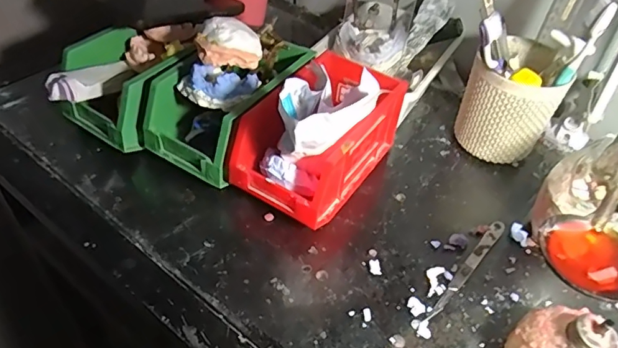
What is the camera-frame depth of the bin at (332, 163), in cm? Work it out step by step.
Opposite edges: (356, 62), (276, 208)
Real size parallel to the image plane ≈ 17.0 cm
Apparent size = √((356 − 276)² + (208 − 62)²) = 166 px
Focal length ≈ 490 px
Depth = focal length × real size ÷ apparent size = 490 × 17.0 ÷ 166 = 50.2 cm
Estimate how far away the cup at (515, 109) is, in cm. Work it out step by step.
Opposite edges: (539, 42), (472, 155)
Real size parallel to the image plane ≈ 14.6 cm
Apparent size = √((539 − 472)² + (155 − 42)²) = 131 px
Depth = focal length × real size ÷ apparent size = 490 × 14.6 ÷ 131 = 54.6 cm
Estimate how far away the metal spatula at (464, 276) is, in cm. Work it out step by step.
Opposite edges: (500, 221), (427, 321)
Real size parallel to the image plane ≈ 11.3 cm
Apparent size = √((500 − 427)² + (321 − 221)²) = 124 px
Depth = focal length × real size ÷ apparent size = 490 × 11.3 ÷ 124 = 44.7 cm
